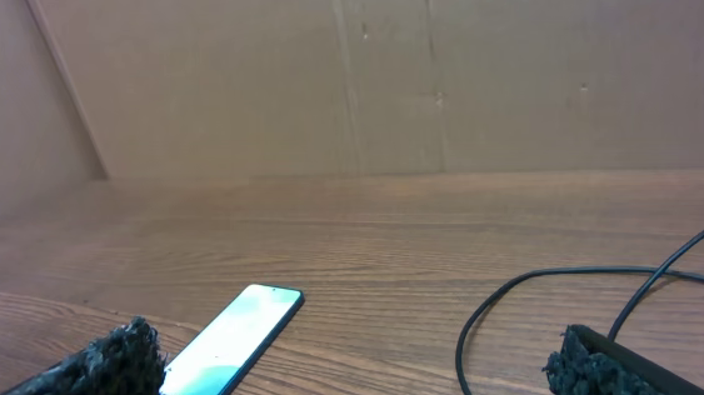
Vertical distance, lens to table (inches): 10.2
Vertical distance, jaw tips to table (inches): 7.4
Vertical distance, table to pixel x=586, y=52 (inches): 6.3
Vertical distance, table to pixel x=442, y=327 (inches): 0.0
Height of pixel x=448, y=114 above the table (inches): 3.6
